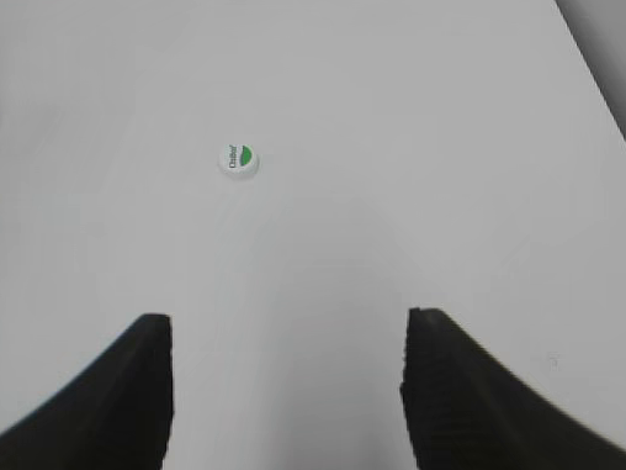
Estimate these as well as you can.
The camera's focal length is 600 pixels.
Does point (70, 8) appear deeper in the image than point (295, 179)? Reply YES or NO.
YES
What's the camera's distance to point (528, 320)? Reply in plain English.
16.2 in or so.
Estimate how far from the lens point (254, 0) is. Reply in plain English.
Depth: 23.9 in.
